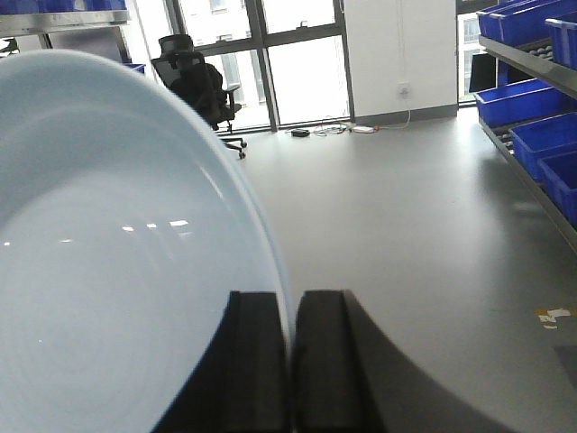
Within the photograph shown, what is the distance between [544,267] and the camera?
1779 mm

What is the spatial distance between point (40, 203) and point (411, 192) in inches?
102.61

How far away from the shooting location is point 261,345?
0.090m

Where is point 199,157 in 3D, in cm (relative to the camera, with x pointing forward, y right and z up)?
(14.5, -2.8, 1.4)

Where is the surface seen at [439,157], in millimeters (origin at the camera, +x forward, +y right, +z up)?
(3104, 1041, 301)

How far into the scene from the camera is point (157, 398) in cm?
15.8

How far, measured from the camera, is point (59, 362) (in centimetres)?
17.3

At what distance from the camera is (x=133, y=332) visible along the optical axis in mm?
166

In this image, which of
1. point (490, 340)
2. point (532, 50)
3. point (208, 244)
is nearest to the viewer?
point (208, 244)

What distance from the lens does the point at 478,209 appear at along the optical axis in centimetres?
230.7

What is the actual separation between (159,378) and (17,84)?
0.368ft

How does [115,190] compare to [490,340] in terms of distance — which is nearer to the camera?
[115,190]

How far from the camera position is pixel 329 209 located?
262.8cm

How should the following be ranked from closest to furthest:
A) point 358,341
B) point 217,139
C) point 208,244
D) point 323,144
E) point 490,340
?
point 358,341 < point 217,139 < point 208,244 < point 490,340 < point 323,144

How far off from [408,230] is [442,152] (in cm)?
118.1

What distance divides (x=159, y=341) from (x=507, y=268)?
190.4 centimetres

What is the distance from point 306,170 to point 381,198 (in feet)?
2.776

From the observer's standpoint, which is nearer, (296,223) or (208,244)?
(208,244)

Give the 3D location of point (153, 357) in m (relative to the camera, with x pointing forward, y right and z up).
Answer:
(0.163, -0.048, -0.057)

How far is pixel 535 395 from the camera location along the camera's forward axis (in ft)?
4.107

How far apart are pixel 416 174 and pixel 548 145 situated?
79.9 cm

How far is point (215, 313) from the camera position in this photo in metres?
0.155

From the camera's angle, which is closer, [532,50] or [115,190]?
[115,190]
